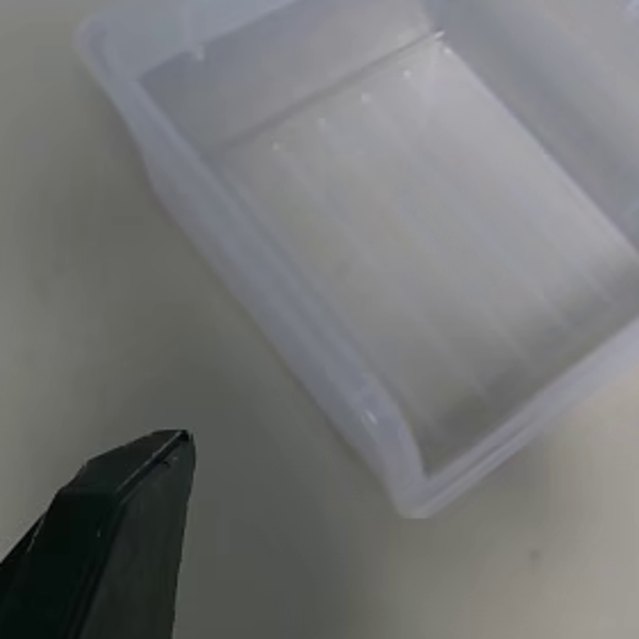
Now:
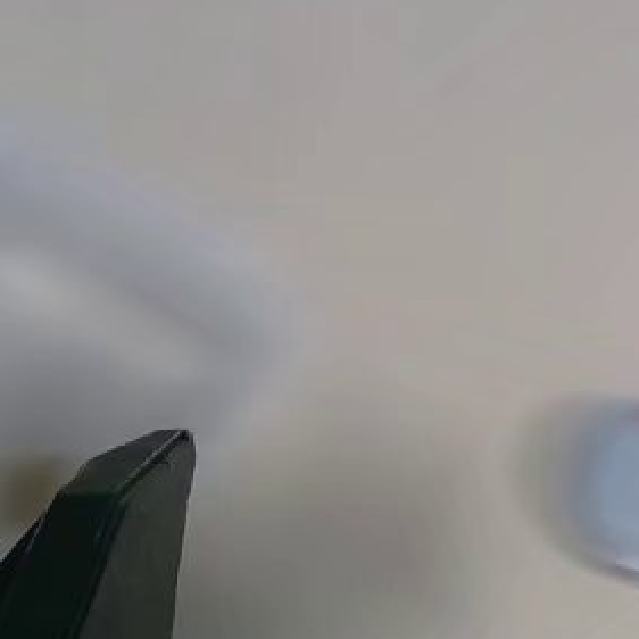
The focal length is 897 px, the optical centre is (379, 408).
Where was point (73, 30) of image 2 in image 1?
out of view
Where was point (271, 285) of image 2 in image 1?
out of view
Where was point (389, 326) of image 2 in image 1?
out of view
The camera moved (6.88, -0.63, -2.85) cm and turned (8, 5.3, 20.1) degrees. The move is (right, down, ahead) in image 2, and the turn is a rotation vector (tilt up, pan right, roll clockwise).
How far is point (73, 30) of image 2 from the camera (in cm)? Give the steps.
Same point in image 1: out of view, so can't triangulate
Estimated depth ≈ 30.8 cm
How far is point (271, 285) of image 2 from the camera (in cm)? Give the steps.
Same point in image 1: out of view, so can't triangulate
Estimated depth ≈ 25.3 cm
